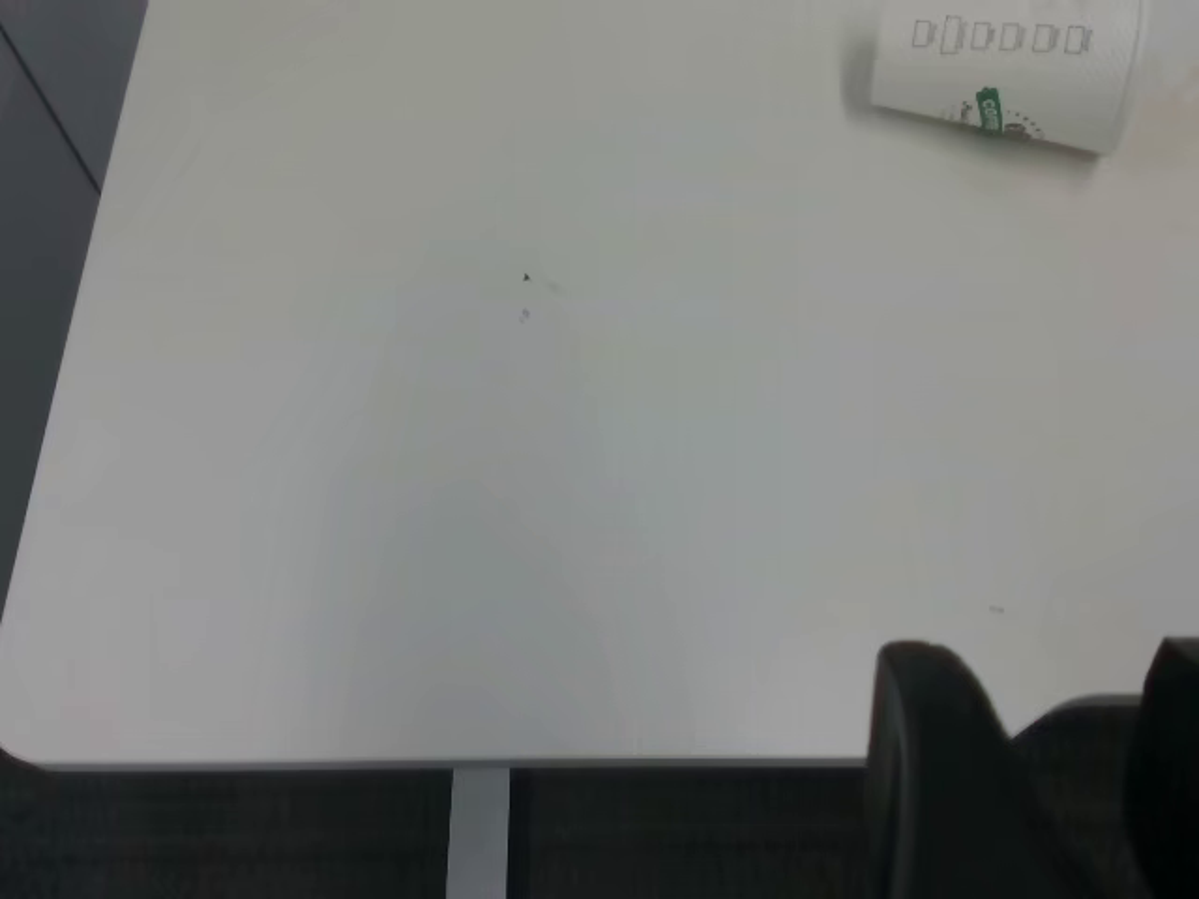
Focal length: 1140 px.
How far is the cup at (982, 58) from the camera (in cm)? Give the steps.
Real size ~ 11.8 cm
Opposite edges: (877, 44), (1131, 78)
Size in pixels = sqrt((1131 - 877)**2 + (78 - 44)**2) = 256 px
Distance = focal length * real size / size in pixels = 1140 * 11.8 / 256 = 52.5 cm
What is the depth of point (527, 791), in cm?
128.1
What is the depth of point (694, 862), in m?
1.245
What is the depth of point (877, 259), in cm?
56.5
